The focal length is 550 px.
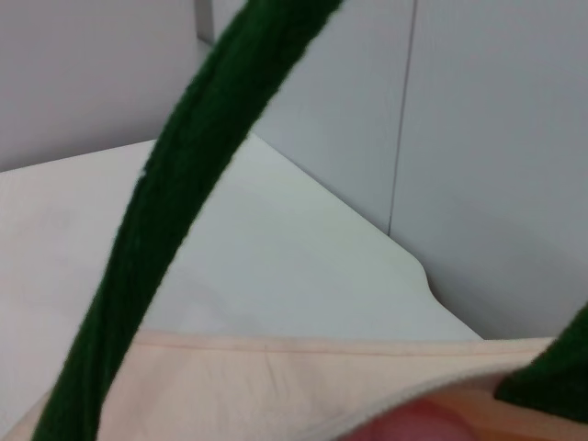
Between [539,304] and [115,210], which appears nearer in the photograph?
[539,304]

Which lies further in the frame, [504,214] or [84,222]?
[84,222]

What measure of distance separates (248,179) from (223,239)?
12.3 cm

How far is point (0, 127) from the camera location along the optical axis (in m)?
0.634

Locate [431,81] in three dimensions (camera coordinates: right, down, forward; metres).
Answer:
(0.100, -0.108, 0.428)

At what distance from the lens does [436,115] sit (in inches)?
17.02

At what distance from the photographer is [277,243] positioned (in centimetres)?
50.9

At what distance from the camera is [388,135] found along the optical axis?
0.491 m

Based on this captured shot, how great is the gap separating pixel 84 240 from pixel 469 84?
0.353 meters

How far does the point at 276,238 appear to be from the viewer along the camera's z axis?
516 mm

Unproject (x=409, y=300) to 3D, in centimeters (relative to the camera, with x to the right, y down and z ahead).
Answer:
(8.6, 6.2, 43.8)

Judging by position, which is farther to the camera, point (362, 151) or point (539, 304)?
point (362, 151)

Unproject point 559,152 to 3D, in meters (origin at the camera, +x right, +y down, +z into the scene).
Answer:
(0.160, -0.043, 0.347)

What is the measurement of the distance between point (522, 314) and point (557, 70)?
17.3 cm

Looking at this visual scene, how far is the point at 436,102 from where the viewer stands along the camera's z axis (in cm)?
42.9

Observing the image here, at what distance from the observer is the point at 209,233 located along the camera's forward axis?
0.521 metres

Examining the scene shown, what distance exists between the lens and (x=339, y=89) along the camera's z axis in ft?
1.770

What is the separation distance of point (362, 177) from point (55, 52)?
1.245 ft

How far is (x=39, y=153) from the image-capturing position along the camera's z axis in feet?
2.206

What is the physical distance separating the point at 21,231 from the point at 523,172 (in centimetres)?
43.3

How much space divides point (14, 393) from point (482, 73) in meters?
0.373
